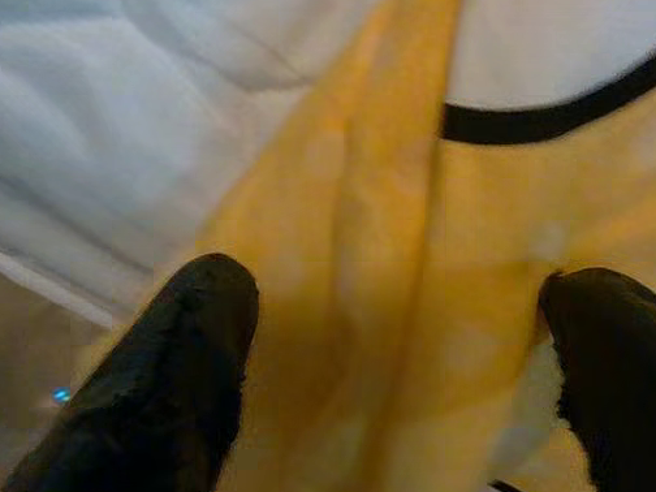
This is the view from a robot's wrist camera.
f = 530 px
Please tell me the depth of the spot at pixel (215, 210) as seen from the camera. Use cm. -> 13.2 centimetres.
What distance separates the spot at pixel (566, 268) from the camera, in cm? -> 10.0 centimetres.
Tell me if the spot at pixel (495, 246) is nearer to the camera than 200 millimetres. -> Yes.
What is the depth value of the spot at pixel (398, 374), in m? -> 0.110 metres.
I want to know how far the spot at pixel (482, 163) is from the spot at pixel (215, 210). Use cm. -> 6.8 centimetres.
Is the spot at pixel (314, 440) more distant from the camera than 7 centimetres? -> Yes.
